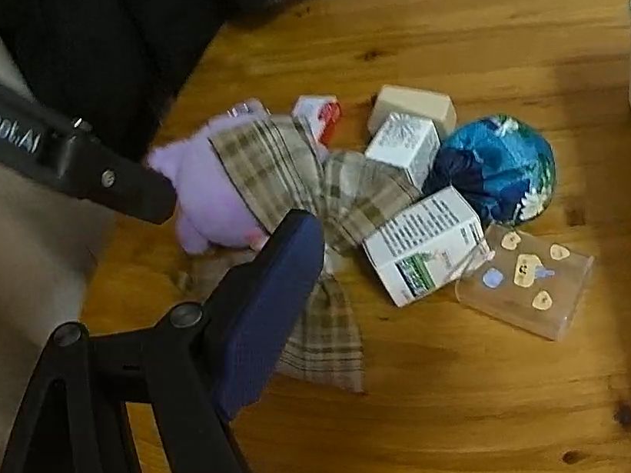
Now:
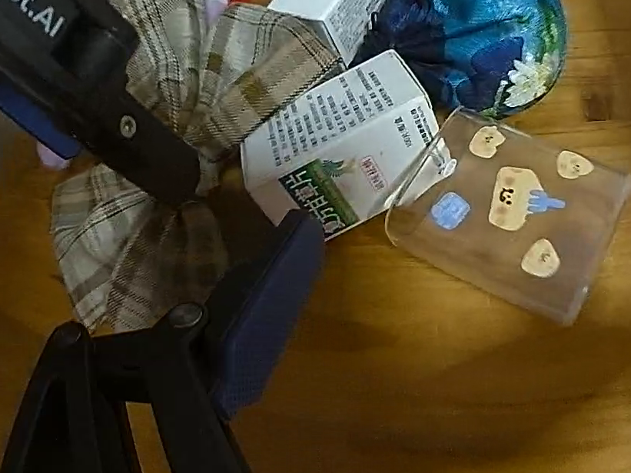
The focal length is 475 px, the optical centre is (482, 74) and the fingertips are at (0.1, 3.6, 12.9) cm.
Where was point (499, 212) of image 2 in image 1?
[519, 277]
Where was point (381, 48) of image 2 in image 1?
[443, 184]
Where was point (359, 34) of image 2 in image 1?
[424, 173]
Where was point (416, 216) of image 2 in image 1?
[473, 282]
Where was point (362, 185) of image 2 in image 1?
[440, 266]
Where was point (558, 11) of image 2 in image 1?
[551, 161]
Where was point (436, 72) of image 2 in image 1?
[478, 200]
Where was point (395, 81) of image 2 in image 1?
[458, 208]
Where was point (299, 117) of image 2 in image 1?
[400, 227]
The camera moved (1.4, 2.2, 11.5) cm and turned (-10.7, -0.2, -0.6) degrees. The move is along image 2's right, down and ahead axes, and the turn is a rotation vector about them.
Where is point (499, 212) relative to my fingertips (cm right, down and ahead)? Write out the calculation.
Match in image 1: (519, 277)
Lens distortion: too large to triangulate
Depth by eye ≈ 14.1 cm
Right of the camera = (x − centre x) × depth ÷ focal length = (499 − 482) × 14.1 ÷ 475 = 0.5 cm
Down from the camera = (y − centre y) × depth ÷ focal length = (212 − 74) × 14.1 ÷ 475 = 4.1 cm
Offset = (right, down, depth) − fingertips = (0.5, 4.1, 14.1) − (0.1, 3.6, 12.9) = (0.4, 0.5, 1.2) cm
Between the fingers? maybe
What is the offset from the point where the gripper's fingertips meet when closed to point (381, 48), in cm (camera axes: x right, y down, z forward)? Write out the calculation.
Match in image 1: (443, 184)
Lens distortion: small
Without the rotation = (443, 184) rotated by (10.7, 0.2, 0.6) degrees = (445, 93)
Disparity in x = 445 − 381 = 64 px
Pixels from centre = 445 − 482 = -37 px
Depth = (focal length × move right − pixels from centre × move ahead) ÷ disparity = (475 × 1.4 − (-37) × 11.5) ÷ 64 = (665 − (-425.5)) ÷ 64 = 1090.5 ÷ 64 = 17.0 cm
Right of the camera = (x − centre x) × depth ÷ focal length = (381 − 482) × 17.0 ÷ 475 = -3.6 cm
Down from the camera = (y − centre y) × depth ÷ focal length = (48 − 74) × 17.0 ÷ 475 = -0.9 cm
Offset = (right, down, depth) − fingertips = (-3.6, -0.9, 17.0) − (0.1, 3.6, 12.9) = (-3.7, -4.5, 4.1) cm
Between the fingers? no
